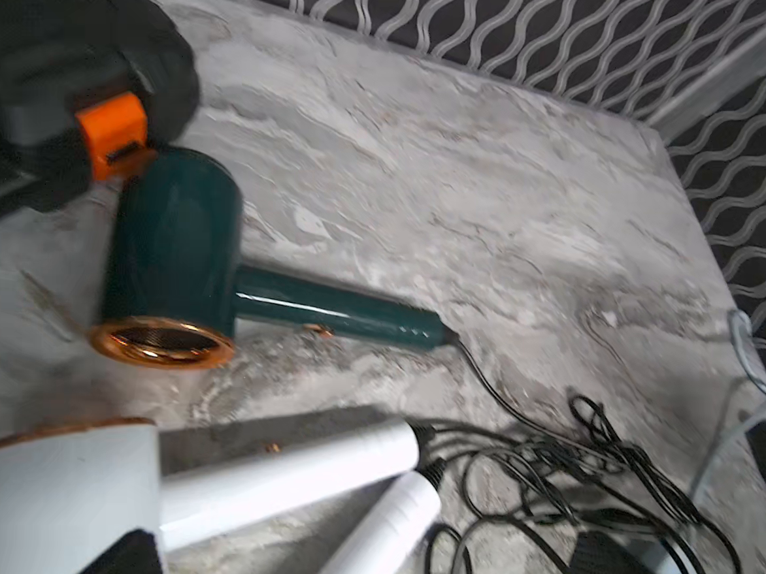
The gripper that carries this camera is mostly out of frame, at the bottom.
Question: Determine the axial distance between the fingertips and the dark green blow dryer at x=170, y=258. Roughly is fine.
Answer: The dark green blow dryer at x=170, y=258 is 16cm ahead.

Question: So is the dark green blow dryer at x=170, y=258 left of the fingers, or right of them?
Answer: Going by the photo, left.

